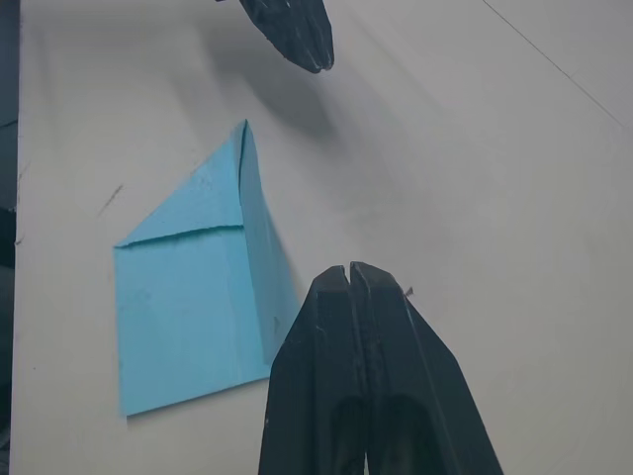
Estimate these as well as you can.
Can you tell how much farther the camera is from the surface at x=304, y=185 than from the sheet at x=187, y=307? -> around 43 millimetres
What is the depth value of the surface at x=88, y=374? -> around 139 millimetres
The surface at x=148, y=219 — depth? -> around 177 millimetres
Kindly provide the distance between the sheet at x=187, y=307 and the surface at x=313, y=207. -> around 76 millimetres
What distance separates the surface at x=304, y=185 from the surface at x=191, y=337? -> around 92 millimetres
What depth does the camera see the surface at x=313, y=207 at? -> around 193 millimetres
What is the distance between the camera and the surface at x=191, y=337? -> around 151 millimetres
